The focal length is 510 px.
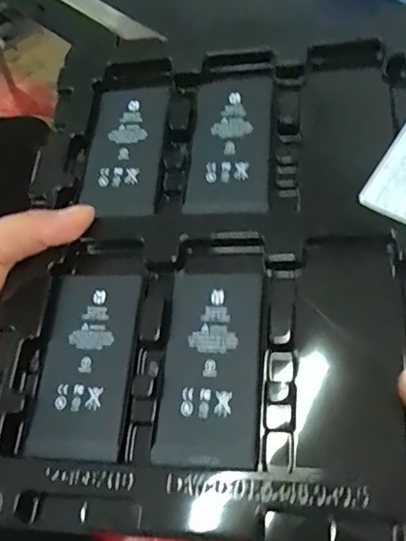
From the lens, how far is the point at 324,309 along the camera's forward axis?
0.761 feet

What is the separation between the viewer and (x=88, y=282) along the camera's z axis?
0.838 feet

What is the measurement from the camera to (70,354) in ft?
0.788

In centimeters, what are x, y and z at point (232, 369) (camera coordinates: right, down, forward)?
(1.3, 4.3, 22.1)

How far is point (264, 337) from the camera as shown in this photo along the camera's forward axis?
0.222 m

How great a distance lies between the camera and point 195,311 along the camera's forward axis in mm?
237

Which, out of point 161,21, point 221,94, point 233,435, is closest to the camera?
point 233,435

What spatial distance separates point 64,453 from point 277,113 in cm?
19.9

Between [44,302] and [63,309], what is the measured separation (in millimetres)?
11

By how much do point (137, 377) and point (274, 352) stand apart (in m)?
0.062

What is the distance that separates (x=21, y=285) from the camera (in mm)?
261

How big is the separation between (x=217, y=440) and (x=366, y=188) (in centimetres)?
13.4

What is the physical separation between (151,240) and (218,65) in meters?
0.121

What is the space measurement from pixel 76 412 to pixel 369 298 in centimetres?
14.1

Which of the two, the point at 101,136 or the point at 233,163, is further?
the point at 101,136

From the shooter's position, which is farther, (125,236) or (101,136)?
(101,136)

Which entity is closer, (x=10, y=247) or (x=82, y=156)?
(x=10, y=247)

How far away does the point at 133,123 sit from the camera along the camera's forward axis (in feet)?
0.987

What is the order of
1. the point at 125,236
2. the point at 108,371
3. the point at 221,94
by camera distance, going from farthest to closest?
the point at 221,94 > the point at 125,236 > the point at 108,371

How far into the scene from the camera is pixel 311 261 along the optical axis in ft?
0.783

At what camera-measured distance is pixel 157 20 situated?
84.9 centimetres

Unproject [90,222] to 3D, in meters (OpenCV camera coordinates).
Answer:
(-0.056, -0.024, 0.265)

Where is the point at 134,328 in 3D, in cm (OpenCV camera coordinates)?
(-3.1, 2.7, 23.9)
